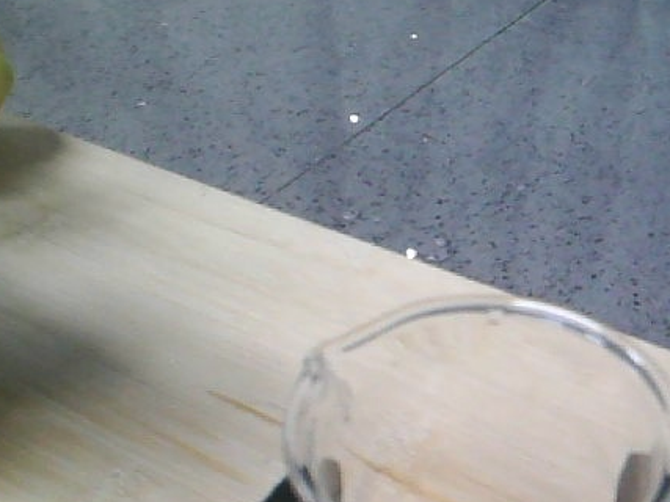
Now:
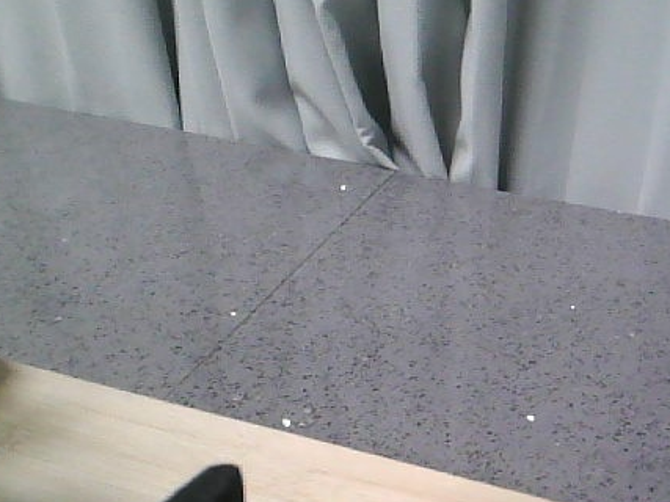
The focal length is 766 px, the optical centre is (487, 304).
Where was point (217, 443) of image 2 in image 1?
[314, 260]
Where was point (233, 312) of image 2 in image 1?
[353, 117]
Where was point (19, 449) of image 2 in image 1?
[51, 237]
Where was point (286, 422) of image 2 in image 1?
[410, 253]
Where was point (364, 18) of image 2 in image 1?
out of view
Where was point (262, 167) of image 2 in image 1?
out of view
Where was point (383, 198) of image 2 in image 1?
[552, 9]
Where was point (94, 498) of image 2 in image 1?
[136, 310]
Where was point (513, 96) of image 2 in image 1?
out of view
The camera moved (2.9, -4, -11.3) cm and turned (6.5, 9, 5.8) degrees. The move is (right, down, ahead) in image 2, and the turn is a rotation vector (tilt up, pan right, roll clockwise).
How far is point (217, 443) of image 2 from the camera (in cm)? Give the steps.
Same point in image 1: (314, 260)
Lens distortion: small
Corrected for the turn = (314, 260) rotated by (-6.5, -9, -5.8) degrees = (182, 372)
Disparity in y = 372 - 443 = -71 px
Pixels from centre = 372 - 304 = 68 px
Depth = (focal length × move down - pixels from centre × move ahead) / disparity = (766 × (-4) - 68 × (-11.3)) / (-71) = (-3064 - (-768.4)) / (-71) = -2295.6 / (-71) = 32.3 cm
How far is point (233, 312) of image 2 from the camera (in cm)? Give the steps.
Same point in image 1: (353, 117)
Lens distortion: small
Corrected for the turn = (353, 117) rotated by (-6.5, -9, -5.8) degrees = (214, 222)
Disparity in y = 222 - 312 = -90 px
Pixels from centre = 222 - 304 = -82 px
Depth = (focal length × move down - pixels from centre × move ahead) / disparity = (766 × (-4) - (-82) × (-11.3)) / (-90) = (-3064 - 926.6) / (-90) = -3990.6 / (-90) = 44.3 cm
